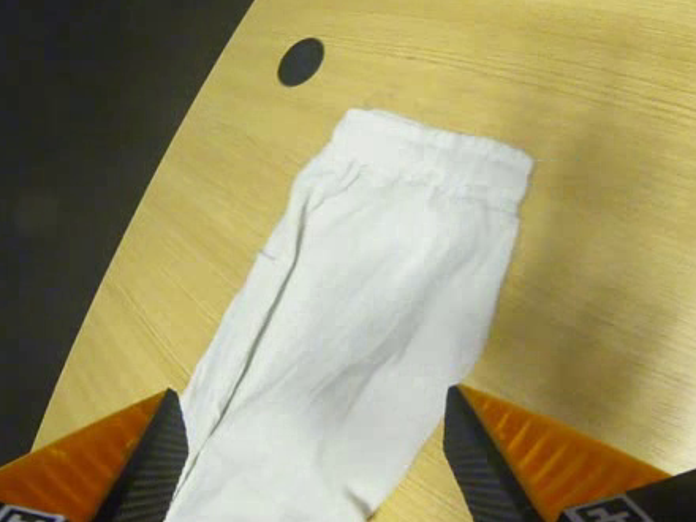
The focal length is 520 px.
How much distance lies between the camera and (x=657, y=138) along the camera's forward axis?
234mm

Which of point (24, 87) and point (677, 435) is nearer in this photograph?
point (677, 435)

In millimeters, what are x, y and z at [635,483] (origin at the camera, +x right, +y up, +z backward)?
(62, -57, -87)

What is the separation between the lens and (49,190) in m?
0.417

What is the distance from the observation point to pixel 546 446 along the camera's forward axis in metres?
0.111

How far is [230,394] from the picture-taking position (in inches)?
13.58

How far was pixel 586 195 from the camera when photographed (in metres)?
0.255

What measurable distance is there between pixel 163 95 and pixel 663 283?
18.87 inches

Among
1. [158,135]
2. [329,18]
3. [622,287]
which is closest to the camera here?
[622,287]

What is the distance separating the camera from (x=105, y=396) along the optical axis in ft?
1.546

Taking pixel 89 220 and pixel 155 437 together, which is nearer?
pixel 155 437

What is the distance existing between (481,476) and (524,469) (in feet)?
0.047

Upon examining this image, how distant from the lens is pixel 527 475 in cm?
9.9

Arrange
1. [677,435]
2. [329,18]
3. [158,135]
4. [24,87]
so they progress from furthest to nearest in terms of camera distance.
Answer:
[158,135] > [329,18] > [24,87] > [677,435]

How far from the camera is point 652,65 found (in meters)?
0.241

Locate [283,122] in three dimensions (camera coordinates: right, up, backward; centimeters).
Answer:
(-5.4, 13.3, -41.5)

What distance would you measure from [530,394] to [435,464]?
0.067 meters

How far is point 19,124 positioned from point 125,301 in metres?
0.228

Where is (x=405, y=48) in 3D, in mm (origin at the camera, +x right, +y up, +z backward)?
(48, 183, -357)

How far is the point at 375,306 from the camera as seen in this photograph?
29.2cm

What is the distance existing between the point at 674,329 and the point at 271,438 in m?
0.249

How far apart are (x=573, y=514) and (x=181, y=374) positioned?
38.3 centimetres

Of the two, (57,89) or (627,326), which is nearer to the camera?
(627,326)
